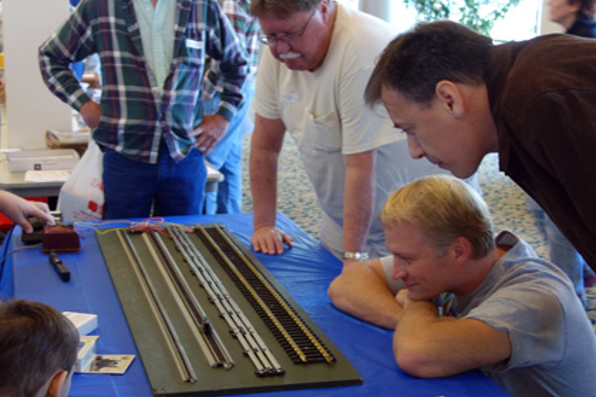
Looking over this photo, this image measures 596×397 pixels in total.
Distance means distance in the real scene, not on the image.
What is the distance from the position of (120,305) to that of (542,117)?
46.0 inches

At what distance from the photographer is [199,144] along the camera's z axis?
10.5 ft

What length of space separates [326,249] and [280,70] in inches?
23.3

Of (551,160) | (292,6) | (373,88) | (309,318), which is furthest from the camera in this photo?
(292,6)

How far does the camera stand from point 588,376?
5.29ft

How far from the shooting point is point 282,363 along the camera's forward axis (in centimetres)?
164

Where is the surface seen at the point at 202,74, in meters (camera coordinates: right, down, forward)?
(-0.37, -0.47, 3.26)

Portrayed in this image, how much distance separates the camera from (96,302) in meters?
1.98

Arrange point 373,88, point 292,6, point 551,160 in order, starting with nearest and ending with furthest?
1. point 551,160
2. point 373,88
3. point 292,6

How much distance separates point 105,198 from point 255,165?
2.51 ft

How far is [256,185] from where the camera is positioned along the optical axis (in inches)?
104

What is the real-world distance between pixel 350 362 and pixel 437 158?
0.48 metres

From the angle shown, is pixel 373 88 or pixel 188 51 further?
pixel 188 51

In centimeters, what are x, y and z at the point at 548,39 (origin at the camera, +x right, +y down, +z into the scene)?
(37, -23, 128)

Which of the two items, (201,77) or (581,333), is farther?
(201,77)

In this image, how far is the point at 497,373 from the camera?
5.61 ft

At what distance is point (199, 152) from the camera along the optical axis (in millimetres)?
3227

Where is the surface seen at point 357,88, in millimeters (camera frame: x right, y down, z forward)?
(164, -305, 2389)

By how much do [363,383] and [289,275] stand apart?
693mm

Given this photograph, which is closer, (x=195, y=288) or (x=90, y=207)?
(x=195, y=288)

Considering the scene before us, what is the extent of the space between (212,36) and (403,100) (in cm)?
200

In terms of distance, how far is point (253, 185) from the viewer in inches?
105

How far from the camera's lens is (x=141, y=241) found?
2.51 m
